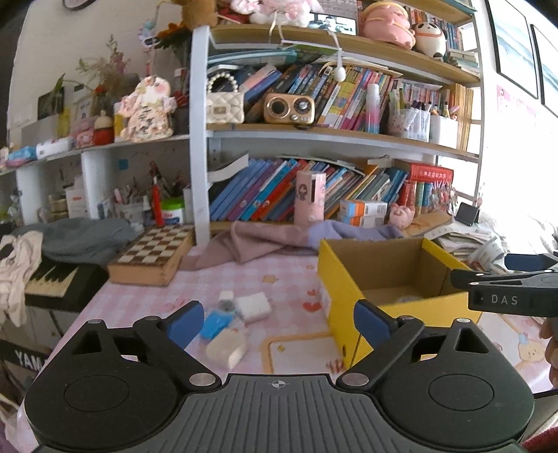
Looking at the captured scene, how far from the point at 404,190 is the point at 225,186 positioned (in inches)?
23.39

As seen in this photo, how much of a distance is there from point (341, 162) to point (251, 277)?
461mm

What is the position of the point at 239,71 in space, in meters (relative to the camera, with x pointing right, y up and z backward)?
(-0.113, 0.464, -0.602)

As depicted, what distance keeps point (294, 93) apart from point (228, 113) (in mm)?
212

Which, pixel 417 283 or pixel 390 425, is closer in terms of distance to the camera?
pixel 390 425

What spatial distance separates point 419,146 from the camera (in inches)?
26.59

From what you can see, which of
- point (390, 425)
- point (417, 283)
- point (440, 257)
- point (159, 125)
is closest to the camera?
point (390, 425)

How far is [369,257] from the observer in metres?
0.498

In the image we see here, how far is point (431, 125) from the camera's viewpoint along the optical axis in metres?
0.664

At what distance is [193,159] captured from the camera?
63.0cm

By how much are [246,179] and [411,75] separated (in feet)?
2.231

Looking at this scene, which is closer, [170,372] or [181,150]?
[170,372]

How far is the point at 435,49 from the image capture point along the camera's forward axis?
544 millimetres

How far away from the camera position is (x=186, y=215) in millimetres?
765

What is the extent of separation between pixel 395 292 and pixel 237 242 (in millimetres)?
387

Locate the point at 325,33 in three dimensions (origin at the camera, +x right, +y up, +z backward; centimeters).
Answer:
(12.2, 56.3, -53.6)

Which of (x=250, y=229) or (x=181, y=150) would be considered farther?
(x=181, y=150)

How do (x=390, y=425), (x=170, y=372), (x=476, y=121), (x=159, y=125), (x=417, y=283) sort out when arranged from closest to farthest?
(x=390, y=425), (x=170, y=372), (x=417, y=283), (x=159, y=125), (x=476, y=121)

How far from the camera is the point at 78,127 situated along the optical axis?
2.012 ft

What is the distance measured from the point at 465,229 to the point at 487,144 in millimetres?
362

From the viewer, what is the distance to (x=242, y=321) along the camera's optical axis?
1.357 feet

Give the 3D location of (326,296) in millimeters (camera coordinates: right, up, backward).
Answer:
(80, -96, -440)

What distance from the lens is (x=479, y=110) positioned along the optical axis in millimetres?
669
